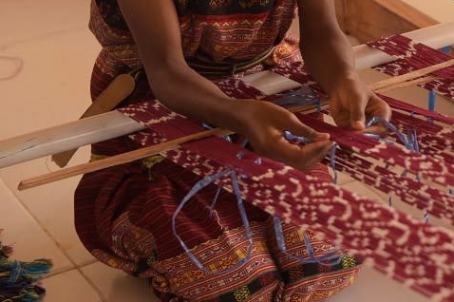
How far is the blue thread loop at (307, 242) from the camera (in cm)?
164.2
